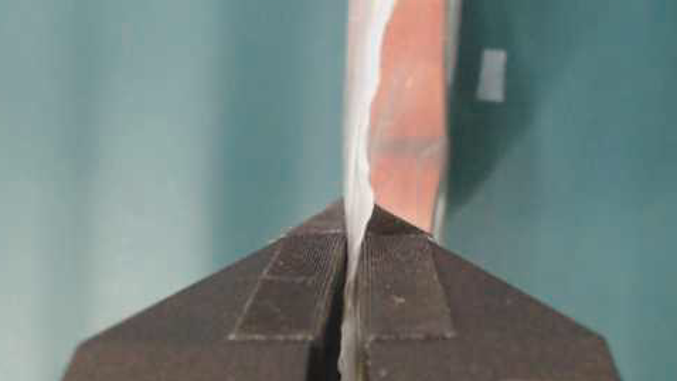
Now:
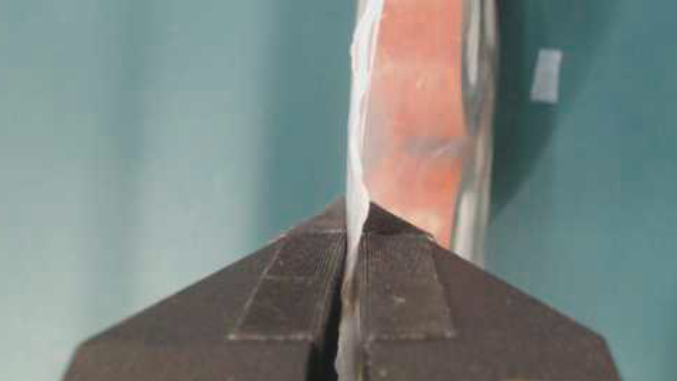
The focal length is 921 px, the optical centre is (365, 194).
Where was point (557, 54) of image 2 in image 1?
[502, 54]
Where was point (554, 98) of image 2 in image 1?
[499, 98]
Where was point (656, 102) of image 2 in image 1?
[604, 102]
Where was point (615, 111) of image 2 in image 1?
[564, 111]
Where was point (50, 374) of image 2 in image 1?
out of view
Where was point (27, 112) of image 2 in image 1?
out of view
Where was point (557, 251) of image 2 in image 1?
[511, 252]
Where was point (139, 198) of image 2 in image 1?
[93, 208]
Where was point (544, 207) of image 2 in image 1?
[497, 208]
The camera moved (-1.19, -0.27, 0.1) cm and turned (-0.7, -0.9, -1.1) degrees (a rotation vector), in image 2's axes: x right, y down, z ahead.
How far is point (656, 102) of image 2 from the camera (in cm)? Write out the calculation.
Same point in image 1: (604, 102)
Lens distortion: small
Without the rotation = (604, 102) rotated by (0.7, 0.9, 1.1) degrees = (622, 95)
Shift in x = 622 - 656 = -34 px
Pixels from centre = 622 - 365 = 257 px
Depth = (focal length * move right - pixels from centre * move ahead) / shift = (921 * (-1.19) - 257 * 0.1) / (-34) = (-1095.99 - 25.7) / (-34) = -1121.69 / (-34) = 33.0 cm
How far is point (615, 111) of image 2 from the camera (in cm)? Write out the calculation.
Same point in image 1: (564, 111)
Lens distortion: small
Without the rotation = (564, 111) rotated by (0.7, 0.9, 1.1) degrees = (581, 103)
Shift in x = 581 - 615 = -34 px
Pixels from centre = 581 - 365 = 216 px
Depth = (focal length * move right - pixels from centre * move ahead) / shift = (921 * (-1.19) - 216 * 0.1) / (-34) = (-1095.99 - 21.6) / (-34) = -1117.59 / (-34) = 32.9 cm
